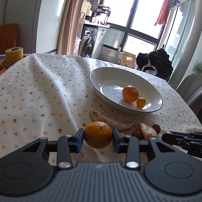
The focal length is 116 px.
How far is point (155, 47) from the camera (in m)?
2.287
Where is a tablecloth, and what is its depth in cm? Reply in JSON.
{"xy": [30, 96], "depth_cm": 22.6}
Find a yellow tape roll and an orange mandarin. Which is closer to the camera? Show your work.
Yellow tape roll: pixel (14, 54), depth ≈ 32.1 cm
Orange mandarin: pixel (98, 134), depth ≈ 13.2 cm
Comparison: 13.2 < 32.1
Closer: orange mandarin
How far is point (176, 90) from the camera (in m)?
1.135
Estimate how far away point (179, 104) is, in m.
0.377
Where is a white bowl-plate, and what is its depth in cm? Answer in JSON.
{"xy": [112, 74], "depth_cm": 35.4}
